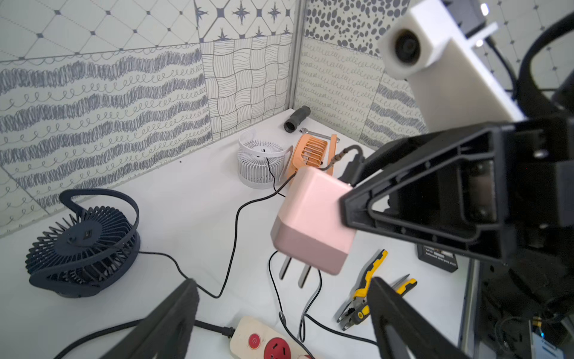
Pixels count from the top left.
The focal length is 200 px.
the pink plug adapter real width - 4.5 cm
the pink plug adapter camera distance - 11.3 cm
